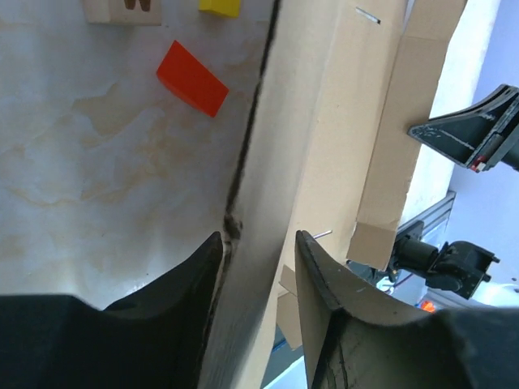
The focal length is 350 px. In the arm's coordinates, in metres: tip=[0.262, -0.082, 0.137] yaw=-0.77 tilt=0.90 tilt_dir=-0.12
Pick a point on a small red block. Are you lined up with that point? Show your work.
Small red block: pixel (185, 76)
Going straight down, the gripper lands at: (127, 173)
Offset right in the image ≈ 0.039 m
Offset up in the image ≈ 0.060 m
Image right, in the arm's axes = (cos(yaw), sin(yaw)) = (cos(-0.77), sin(-0.77)) = (0.718, -0.696)
Image up, in the arm's axes = (-sin(yaw), cos(yaw)) = (0.696, 0.718)
Move = offset right * image right + offset up * image up = 0.039 * (0.718, -0.696) + 0.060 * (0.696, 0.718) = (0.070, 0.016) m
New position = tip + move = (0.262, -0.082) + (0.070, 0.016) = (0.332, -0.066) m
Length of the move = sqrt(0.070^2 + 0.016^2) = 0.072 m
Lined up (within 0.02 m)? 0.072 >= 0.02, so no
